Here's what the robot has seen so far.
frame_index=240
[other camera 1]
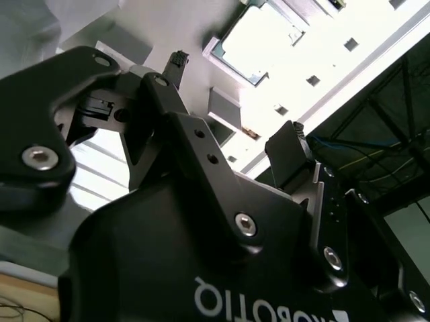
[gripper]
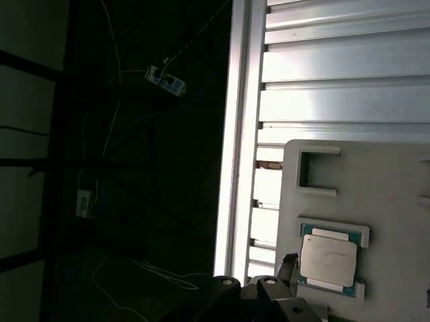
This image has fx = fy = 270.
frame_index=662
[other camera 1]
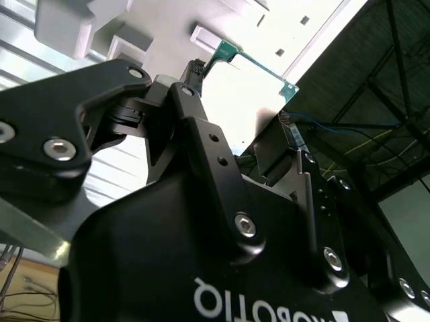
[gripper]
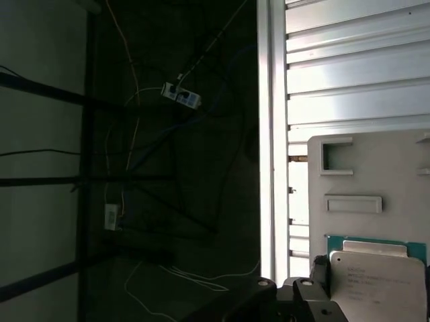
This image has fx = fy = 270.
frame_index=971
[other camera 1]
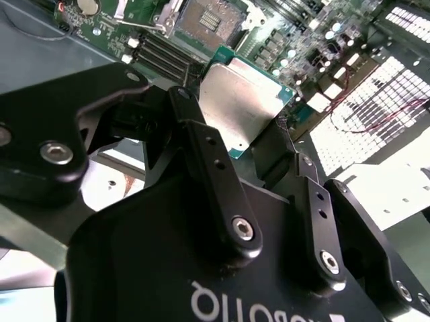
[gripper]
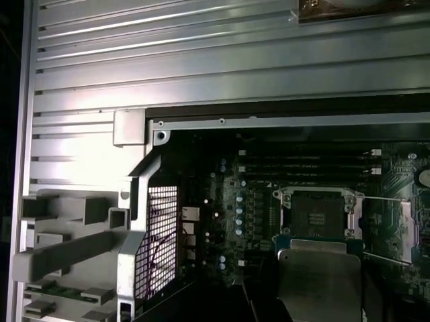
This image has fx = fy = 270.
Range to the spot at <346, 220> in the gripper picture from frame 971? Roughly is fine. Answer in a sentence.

The distance between the lens and the spot at <346, 220> in the gripper picture from frame 971 is 1 ft.

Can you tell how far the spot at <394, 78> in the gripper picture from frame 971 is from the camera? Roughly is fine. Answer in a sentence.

The estimated depth of the spot at <394, 78> in the gripper picture from frame 971 from the camera is 1 ft.

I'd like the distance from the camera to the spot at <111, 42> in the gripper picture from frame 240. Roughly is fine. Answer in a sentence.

In camera coordinates, the spot at <111, 42> in the gripper picture from frame 240 has a depth of 5 ft.

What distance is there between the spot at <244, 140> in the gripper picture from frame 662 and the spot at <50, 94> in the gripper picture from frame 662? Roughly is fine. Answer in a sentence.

The distance separating the spot at <244, 140> in the gripper picture from frame 662 and the spot at <50, 94> in the gripper picture from frame 662 is roughly 3 ft.

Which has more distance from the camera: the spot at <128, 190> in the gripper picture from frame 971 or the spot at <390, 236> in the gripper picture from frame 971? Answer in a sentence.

Seen from the camera, of the spot at <390, 236> in the gripper picture from frame 971 and the spot at <128, 190> in the gripper picture from frame 971 the further one is the spot at <390, 236> in the gripper picture from frame 971.

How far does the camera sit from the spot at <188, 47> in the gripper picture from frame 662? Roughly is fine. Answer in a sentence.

The distance between the lens and the spot at <188, 47> in the gripper picture from frame 662 is 4 ft.

